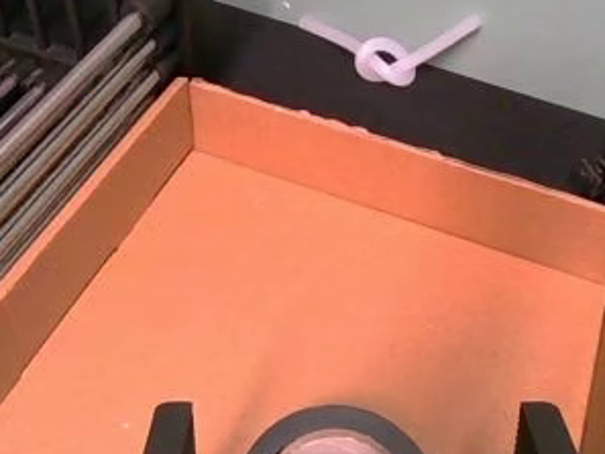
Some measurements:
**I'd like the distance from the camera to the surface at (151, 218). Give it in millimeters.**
336

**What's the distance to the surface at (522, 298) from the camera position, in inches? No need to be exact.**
12

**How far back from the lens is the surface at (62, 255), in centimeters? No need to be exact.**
29

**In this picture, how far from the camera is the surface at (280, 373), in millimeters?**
289

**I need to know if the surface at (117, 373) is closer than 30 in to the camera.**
Yes

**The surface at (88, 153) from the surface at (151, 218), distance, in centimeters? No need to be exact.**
5

